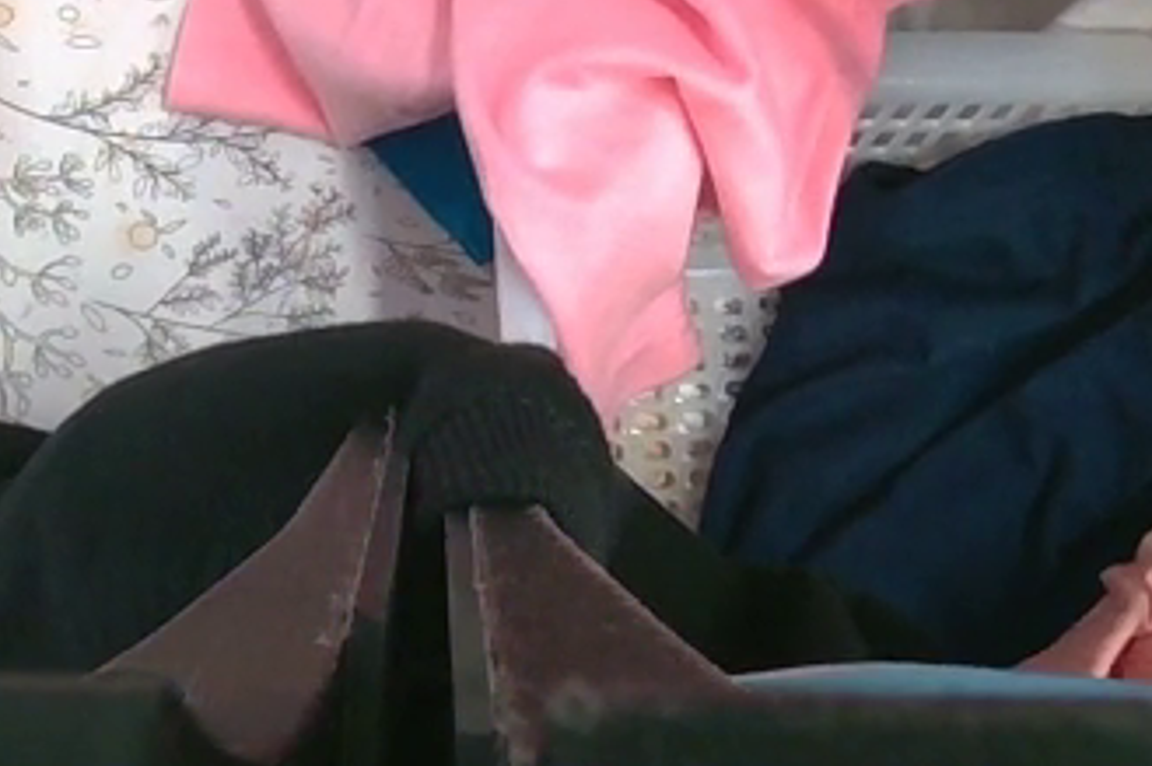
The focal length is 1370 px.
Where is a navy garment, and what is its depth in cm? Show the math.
Position in the image: (1024, 362)
Endpoints: (1000, 143), (1104, 564)
Span in the image = √((1104 - 1000)² + (564 - 143)²) = 434 px
Real span ≈ 13.2 cm
Distance = focal length × real span / span in the image = 1370 × 13.2 / 434 = 41.7 cm
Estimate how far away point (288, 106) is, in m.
0.449
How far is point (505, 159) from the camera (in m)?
0.341
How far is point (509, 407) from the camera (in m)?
0.129
